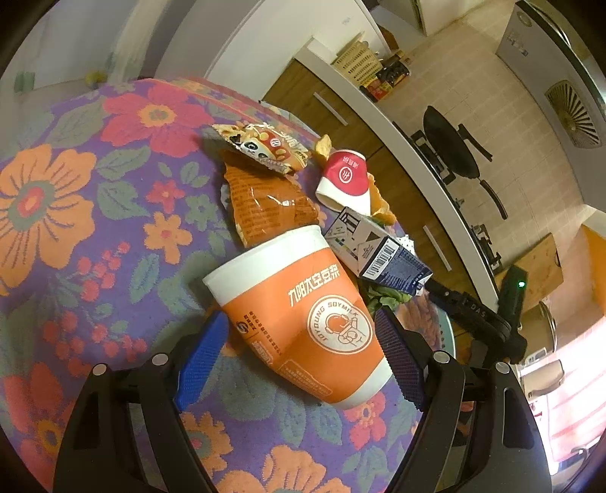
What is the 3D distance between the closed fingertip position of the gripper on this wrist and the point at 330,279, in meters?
0.03

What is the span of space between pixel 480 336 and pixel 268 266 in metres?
0.28

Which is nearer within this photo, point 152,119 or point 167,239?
point 167,239

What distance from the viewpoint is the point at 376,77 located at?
72.4 cm

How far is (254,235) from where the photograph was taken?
0.17 metres

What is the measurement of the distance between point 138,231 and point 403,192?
0.59 meters

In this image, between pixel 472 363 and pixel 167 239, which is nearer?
pixel 167 239

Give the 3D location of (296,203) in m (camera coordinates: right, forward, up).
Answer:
(-0.005, 0.194, 0.041)

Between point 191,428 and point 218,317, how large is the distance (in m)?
0.07

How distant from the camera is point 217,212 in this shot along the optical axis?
16.9cm

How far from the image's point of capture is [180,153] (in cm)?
17.1

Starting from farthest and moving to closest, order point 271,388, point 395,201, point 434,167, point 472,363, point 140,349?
point 434,167 → point 395,201 → point 472,363 → point 271,388 → point 140,349

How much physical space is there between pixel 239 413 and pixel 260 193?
0.15m

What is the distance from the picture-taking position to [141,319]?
100mm

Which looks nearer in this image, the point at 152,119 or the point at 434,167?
the point at 152,119

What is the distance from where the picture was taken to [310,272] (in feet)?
0.44

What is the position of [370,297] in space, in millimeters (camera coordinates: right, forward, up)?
(63, 205, -42)

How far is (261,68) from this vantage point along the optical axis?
20.27 inches

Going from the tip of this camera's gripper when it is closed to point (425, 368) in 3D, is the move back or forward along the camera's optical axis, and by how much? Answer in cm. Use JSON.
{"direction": "back", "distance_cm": 6.5}

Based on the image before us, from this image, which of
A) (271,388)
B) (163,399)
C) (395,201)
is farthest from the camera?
(395,201)

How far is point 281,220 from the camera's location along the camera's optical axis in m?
0.18

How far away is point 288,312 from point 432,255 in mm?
575

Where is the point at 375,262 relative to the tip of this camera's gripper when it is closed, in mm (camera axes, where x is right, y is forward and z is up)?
(54, 36, 26)

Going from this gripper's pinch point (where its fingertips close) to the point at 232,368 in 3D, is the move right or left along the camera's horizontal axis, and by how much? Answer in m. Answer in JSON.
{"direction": "left", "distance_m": 0.041}

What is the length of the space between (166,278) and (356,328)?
0.12 meters

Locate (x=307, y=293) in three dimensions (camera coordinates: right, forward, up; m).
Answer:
(0.003, 0.130, -0.024)

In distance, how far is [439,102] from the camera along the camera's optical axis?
0.81 meters
